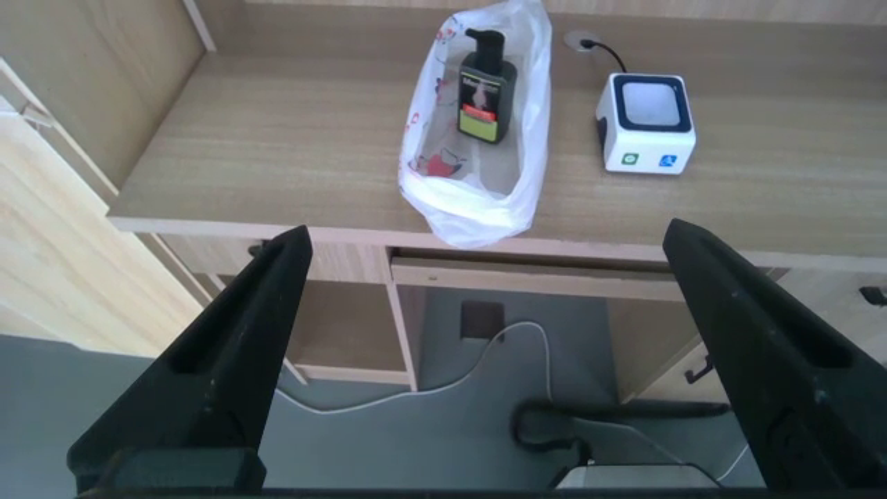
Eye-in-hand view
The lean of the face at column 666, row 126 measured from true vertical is 84 degrees.
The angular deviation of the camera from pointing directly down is 35 degrees.
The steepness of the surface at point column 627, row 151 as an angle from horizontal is 80 degrees.
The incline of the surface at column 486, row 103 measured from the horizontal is 90 degrees.
